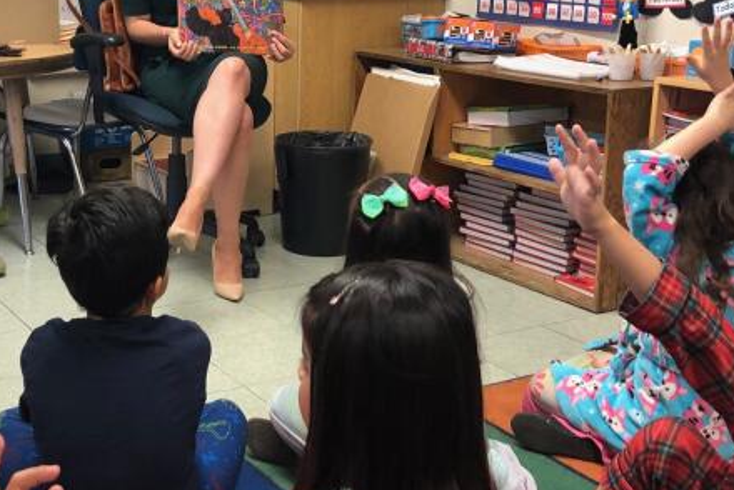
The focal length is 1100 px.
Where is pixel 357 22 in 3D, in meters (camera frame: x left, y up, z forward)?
(0.04, 0.87, 4.27)

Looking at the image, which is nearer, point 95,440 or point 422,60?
point 95,440

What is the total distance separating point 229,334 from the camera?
3184 mm

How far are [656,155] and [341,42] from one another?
2.34 metres

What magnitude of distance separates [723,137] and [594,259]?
4.64 feet

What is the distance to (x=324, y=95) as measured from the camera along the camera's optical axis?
4271mm

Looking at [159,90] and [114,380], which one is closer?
[114,380]

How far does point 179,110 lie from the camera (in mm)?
3578

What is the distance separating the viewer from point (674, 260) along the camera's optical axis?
6.96ft

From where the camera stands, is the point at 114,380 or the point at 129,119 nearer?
the point at 114,380

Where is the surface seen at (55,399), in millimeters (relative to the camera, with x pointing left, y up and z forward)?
(471, -234, 1638)

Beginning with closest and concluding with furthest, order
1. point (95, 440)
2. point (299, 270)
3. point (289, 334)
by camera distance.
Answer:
point (95, 440) < point (289, 334) < point (299, 270)

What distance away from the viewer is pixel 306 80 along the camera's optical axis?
4.19m

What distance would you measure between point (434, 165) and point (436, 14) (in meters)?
0.76

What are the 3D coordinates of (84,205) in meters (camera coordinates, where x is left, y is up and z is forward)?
(0.47, 0.06, 1.78)

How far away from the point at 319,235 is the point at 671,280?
2.75 m

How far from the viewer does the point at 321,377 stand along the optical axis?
45.5 inches

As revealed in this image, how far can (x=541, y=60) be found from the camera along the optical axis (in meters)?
3.80

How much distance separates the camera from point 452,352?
1.14m

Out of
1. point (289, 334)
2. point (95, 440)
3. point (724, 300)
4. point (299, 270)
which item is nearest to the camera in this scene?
point (95, 440)

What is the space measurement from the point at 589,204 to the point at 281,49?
7.97 feet

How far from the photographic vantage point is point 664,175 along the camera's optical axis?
207 cm

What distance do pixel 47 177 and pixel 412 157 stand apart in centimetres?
173
